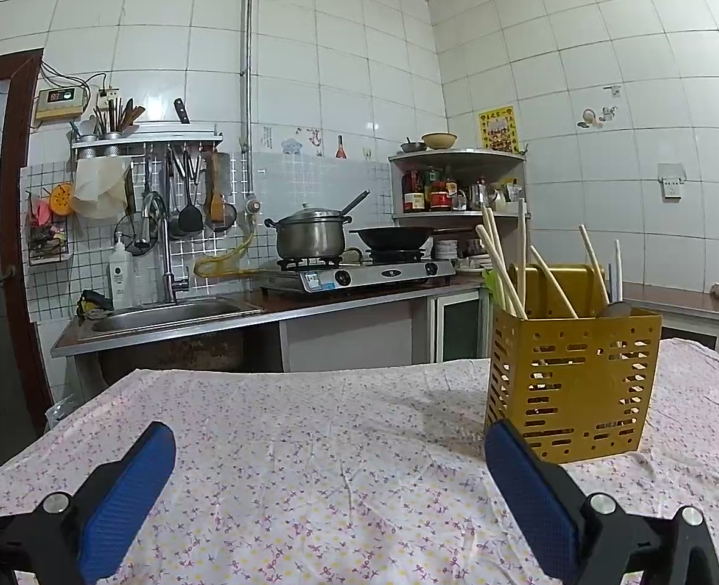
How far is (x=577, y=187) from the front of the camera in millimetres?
1621

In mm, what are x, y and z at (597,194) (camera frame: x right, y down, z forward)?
(1174, -498, 1535)

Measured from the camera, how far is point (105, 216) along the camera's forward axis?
105.4 centimetres

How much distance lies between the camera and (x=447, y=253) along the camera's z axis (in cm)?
202.5

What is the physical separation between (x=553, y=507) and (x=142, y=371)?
1.872 feet

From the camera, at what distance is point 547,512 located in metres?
0.07

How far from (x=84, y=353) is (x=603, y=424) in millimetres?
982

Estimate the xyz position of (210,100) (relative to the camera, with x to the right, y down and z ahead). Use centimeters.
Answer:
(-60.4, -82.2, 135.1)

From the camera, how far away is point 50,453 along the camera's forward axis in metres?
0.25

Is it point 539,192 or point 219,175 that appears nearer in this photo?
point 219,175

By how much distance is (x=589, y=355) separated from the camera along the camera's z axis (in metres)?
0.26

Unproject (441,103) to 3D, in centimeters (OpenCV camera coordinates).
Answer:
(54.5, -122.8, 218.5)

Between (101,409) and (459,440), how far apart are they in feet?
1.34

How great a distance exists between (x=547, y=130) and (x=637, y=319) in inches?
73.09

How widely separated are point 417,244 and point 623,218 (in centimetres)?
103.8

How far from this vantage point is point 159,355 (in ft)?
2.85

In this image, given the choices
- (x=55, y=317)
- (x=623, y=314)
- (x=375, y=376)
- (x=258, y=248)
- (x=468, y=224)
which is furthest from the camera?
(x=468, y=224)

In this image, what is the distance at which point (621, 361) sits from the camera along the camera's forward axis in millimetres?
255

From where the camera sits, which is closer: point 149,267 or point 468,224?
point 149,267

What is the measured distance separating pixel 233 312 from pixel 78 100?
1062 mm

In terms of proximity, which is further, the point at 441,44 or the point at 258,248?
the point at 441,44

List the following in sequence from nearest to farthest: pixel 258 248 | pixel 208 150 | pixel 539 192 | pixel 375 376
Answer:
pixel 375 376 → pixel 208 150 → pixel 258 248 → pixel 539 192

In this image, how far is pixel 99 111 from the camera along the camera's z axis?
102.8 cm
